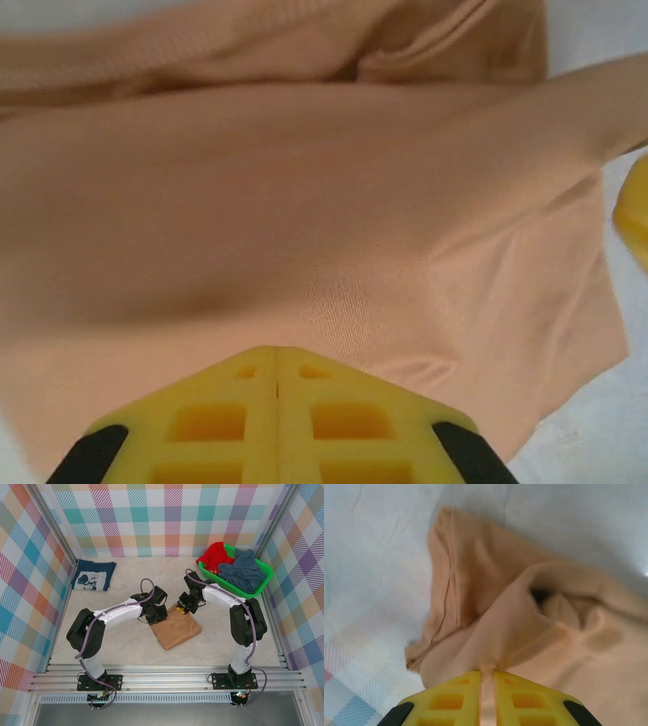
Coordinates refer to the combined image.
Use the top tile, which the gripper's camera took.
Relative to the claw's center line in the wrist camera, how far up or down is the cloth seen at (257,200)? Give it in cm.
1 centimetre up
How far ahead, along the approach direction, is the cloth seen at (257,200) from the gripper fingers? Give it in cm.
5 centimetres
